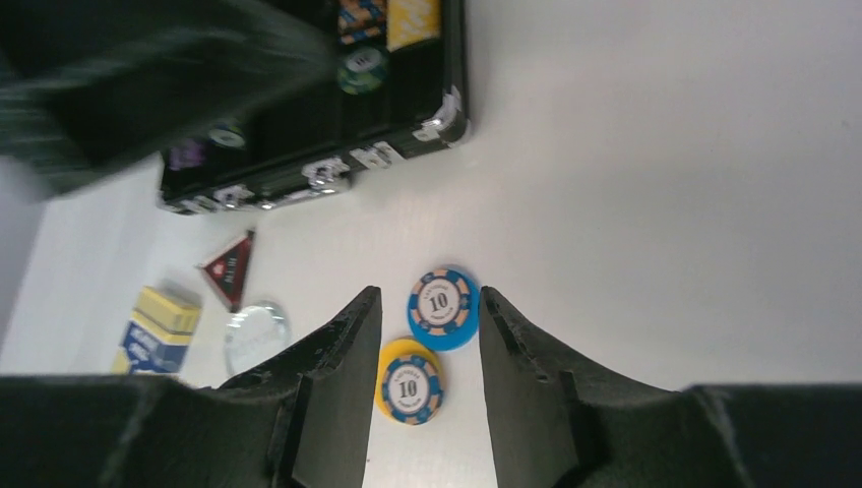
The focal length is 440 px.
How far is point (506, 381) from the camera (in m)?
0.092
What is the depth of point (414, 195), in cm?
30.4
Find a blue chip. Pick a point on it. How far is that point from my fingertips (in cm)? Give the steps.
Where the fingertips would meet: at (430, 294), depth ≈ 14.9 cm
Blue chip: at (444, 295), depth ≈ 26.7 cm
Ahead = object depth - fingertip depth = 26.7 - 14.9 = 11.8 cm
Right of the fingertips ≈ 0.8 cm
Down from the fingertips ≈ 1.4 cm
Straight-line distance = √(ahead² + right² + down²) = √(11.8² + 0.8² + 1.4²) = 11.9 cm
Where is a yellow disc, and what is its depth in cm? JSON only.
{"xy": [405, 346], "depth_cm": 27.5}
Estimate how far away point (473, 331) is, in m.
0.256
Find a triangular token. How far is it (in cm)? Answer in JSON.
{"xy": [226, 268], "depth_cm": 37.3}
